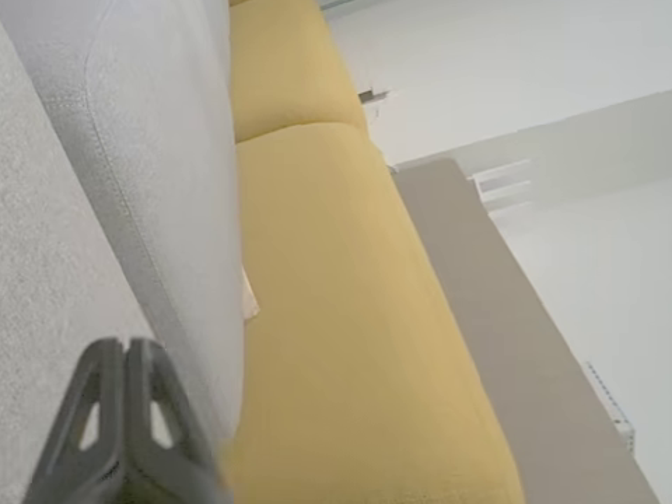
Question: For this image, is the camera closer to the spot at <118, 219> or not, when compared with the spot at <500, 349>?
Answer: yes

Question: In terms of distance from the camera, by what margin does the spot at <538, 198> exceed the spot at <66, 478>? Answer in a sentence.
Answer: From the viewpoint, the spot at <538, 198> is farther than the spot at <66, 478> by approximately 2.21 m.

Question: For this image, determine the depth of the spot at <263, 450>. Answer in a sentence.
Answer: The spot at <263, 450> has a depth from the camera of 0.95 m.

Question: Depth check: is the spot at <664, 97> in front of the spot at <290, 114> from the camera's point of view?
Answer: no

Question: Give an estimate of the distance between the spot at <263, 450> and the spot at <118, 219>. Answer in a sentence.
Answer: The direct distance between the spot at <263, 450> and the spot at <118, 219> works out to 0.45 m.

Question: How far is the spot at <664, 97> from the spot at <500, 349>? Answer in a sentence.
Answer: The straight-line distance between the spot at <664, 97> and the spot at <500, 349> is 1.06 m.

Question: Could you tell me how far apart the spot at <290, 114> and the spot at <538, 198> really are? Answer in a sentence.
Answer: The 3D distance between the spot at <290, 114> and the spot at <538, 198> comes to 0.84 m.

